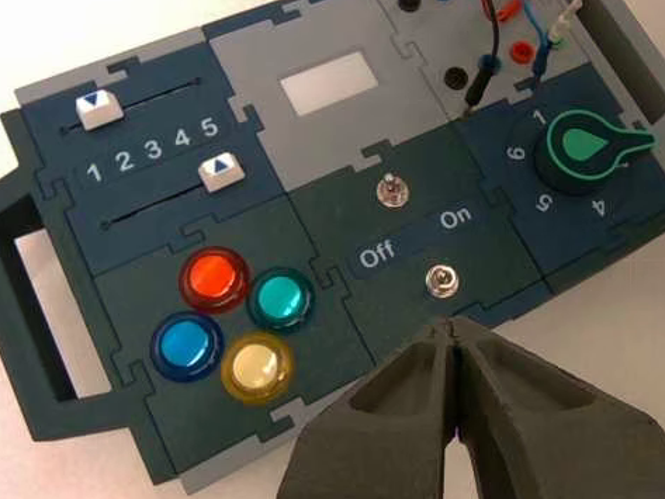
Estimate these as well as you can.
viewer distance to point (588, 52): 13.6 in
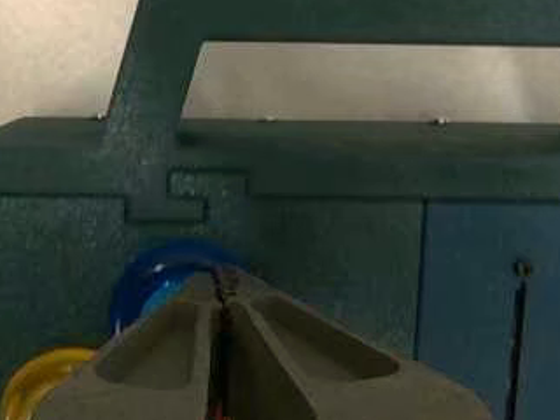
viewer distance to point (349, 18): 6.0 in
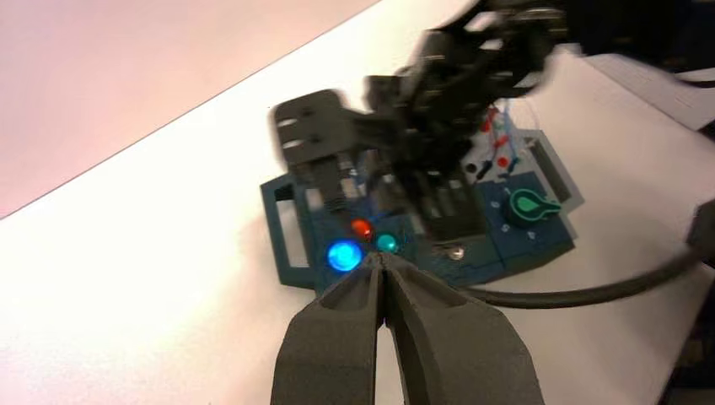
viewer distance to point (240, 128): 22.0 in
